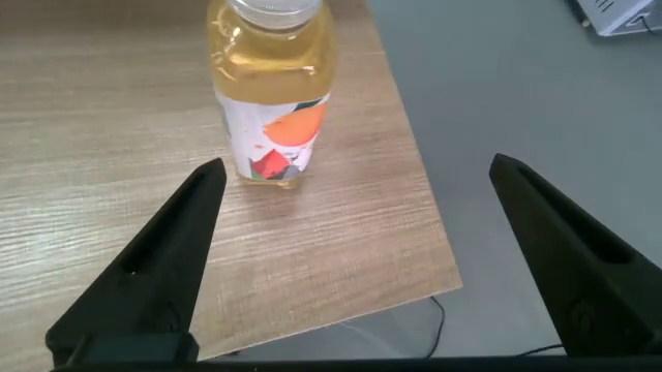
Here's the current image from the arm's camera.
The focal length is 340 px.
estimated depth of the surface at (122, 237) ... 8.7 in
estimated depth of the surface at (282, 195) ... 10.1 in
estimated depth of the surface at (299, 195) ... 10.2 in
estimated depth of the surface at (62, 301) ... 8.0 in
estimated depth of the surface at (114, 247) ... 8.6 in
